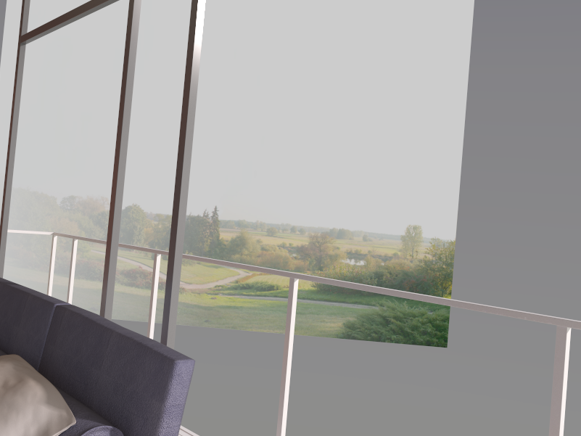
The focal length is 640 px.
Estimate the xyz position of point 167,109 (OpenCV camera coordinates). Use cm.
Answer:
(-421, -370, 2184)

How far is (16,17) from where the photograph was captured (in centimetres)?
2172

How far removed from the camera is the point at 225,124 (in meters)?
21.9

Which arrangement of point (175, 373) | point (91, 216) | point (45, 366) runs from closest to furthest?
1. point (175, 373)
2. point (45, 366)
3. point (91, 216)

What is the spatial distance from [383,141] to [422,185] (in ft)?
6.62

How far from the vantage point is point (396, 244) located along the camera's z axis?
22000 mm

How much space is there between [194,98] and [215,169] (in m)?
19.4

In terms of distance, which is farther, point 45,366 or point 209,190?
point 209,190

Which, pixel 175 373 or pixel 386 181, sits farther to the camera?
pixel 386 181

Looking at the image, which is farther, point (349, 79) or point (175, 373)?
point (349, 79)

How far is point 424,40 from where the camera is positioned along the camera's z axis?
22109mm

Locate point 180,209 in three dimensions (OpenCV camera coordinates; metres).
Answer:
(-0.44, -0.04, 2.57)

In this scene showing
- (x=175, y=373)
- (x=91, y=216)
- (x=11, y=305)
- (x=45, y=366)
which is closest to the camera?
(x=175, y=373)

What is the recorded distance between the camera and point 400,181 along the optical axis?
22025 millimetres

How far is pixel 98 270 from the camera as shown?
21.7m

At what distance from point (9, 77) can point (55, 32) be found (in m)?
2.20

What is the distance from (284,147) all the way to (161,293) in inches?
255

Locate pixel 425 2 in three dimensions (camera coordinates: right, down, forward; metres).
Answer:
(4.65, -7.42, 22.13)

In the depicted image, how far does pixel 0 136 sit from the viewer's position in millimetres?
21659

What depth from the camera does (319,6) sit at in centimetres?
2202

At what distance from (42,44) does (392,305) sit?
48.9 ft

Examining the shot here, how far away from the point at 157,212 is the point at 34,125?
16.9 ft

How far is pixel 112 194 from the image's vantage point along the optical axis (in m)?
2.95
